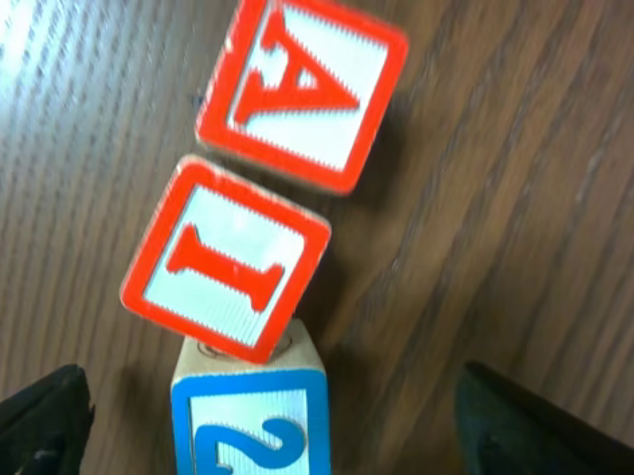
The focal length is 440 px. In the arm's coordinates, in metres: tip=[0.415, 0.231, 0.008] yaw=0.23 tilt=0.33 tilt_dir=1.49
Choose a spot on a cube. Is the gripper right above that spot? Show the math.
Cube: at (249, 408)
Going straight down, the gripper lands at: (263, 399)
Error right in the picture ≈ -0.004 m
Error up in the picture ≈ 0.005 m (measured parallel to the ground, though from here the point appears below the landing spot)
Picture right, in the arm's axes = (cos(yaw), sin(yaw)) = (cos(0.23), sin(0.23)) = (0.974, 0.228)
Picture up, in the arm's axes = (-sin(yaw), cos(yaw)) = (-0.228, 0.974)
Move = error right × picture right + error up × picture up = -0.004 × (0.974, 0.228) + 0.005 × (-0.228, 0.974) = (-0.005, 0.004) m
New position = tip + move = (0.415, 0.231) + (-0.005, 0.004) = (0.410, 0.235) m
Length of the move = √((-0.005)² + 0.004²) = 0.006 m
Lined up (within 0.02 m)? 0.006 < 0.02, so yes
